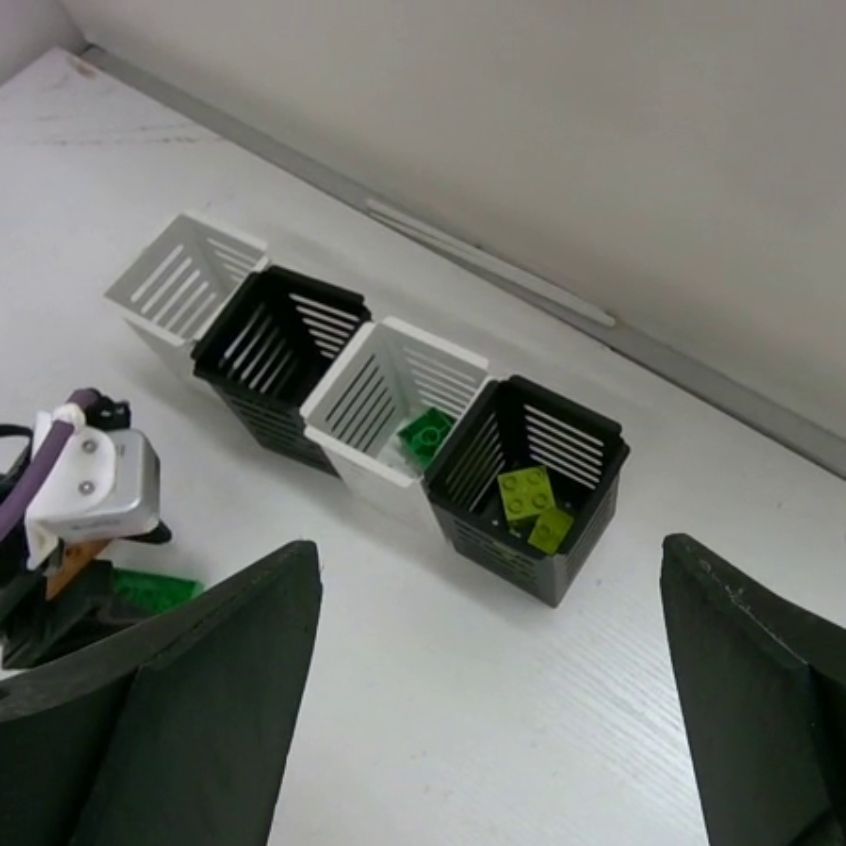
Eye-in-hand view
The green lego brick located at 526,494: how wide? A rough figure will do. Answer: 32 millimetres
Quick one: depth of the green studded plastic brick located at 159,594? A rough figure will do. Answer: 470 millimetres
